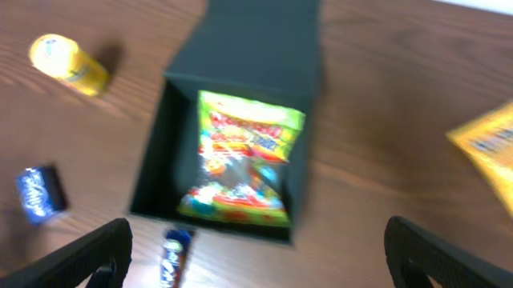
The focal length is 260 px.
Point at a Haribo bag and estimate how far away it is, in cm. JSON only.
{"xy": [250, 129], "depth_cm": 36.0}
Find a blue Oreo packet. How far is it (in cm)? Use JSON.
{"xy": [42, 197], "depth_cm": 36.5}
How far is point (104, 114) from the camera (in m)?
0.418
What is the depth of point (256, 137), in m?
0.358
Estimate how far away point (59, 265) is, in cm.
6.4
